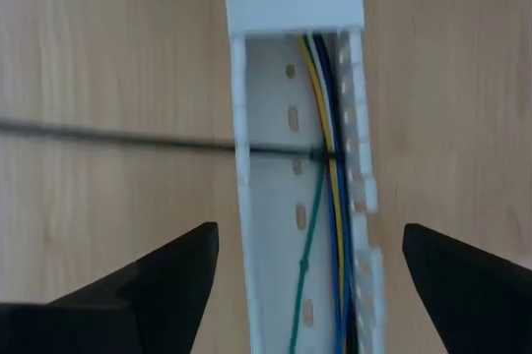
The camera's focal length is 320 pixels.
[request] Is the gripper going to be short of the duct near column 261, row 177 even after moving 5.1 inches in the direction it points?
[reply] no
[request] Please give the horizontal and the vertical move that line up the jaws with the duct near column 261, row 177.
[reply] Jog 1 inch left and 0 inches up.
